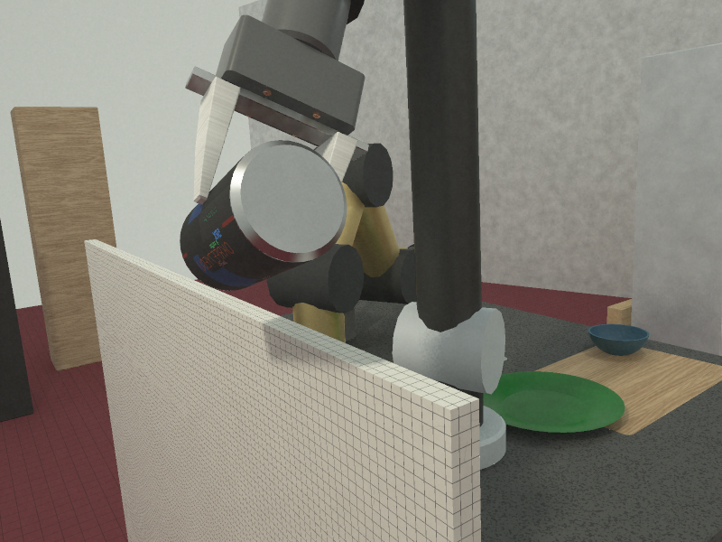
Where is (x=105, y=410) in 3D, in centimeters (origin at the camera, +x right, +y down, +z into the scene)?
(-106.8, 58.2, 238.3)

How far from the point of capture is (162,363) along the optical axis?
0.732m

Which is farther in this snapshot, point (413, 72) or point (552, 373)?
point (552, 373)

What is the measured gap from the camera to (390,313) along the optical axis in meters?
1.292

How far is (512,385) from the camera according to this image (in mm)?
837

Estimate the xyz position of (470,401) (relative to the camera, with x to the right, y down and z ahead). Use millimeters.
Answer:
(55, 66, 289)

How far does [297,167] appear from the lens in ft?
0.987

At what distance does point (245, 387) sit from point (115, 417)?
0.728 m

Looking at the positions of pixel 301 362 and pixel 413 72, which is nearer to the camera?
pixel 301 362

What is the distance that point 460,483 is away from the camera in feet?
0.956

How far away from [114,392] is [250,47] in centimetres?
90.0

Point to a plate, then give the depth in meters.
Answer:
[553,402], 0.786 meters

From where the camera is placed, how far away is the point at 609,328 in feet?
3.329

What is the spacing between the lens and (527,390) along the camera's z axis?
82.9cm

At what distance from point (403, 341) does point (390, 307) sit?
0.706 metres

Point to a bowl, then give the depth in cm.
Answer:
(621, 334), 100.6 cm

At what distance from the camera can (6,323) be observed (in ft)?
7.508

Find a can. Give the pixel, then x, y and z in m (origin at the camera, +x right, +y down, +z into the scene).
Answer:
(264, 217), at (-0.048, -0.027, 0.287)

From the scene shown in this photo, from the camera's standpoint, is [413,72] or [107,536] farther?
[107,536]

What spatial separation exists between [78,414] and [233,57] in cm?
241.1
